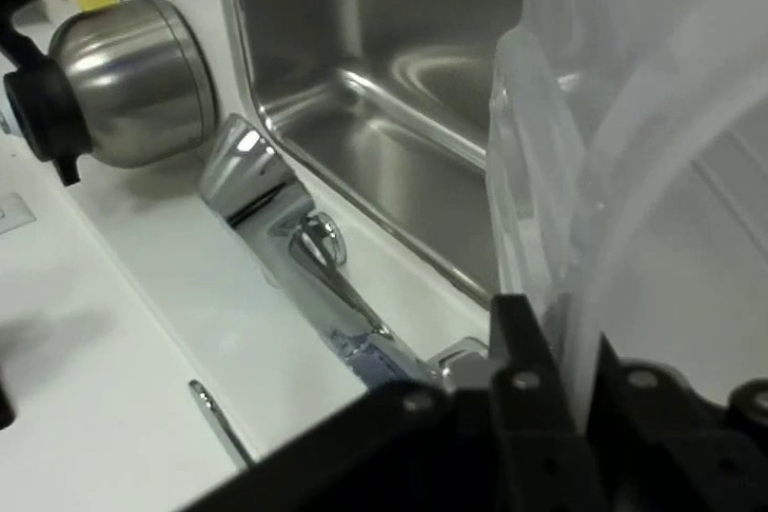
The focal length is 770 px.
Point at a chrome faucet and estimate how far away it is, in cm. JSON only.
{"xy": [253, 190], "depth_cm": 34.7}
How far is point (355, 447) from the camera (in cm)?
10.8
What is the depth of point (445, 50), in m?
0.733
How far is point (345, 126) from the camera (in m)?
0.790
